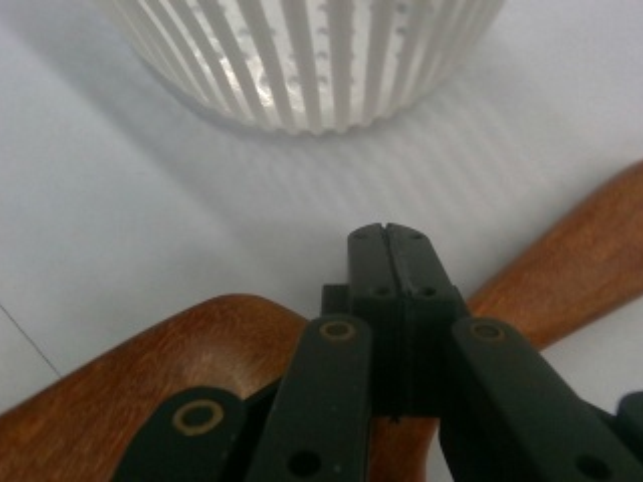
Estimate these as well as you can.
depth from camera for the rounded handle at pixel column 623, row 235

0.113 meters

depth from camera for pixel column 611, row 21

0.131 meters

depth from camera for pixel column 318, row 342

0.068 meters

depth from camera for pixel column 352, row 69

0.091 meters

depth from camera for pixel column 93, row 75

0.144 meters

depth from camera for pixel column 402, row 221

0.129 meters

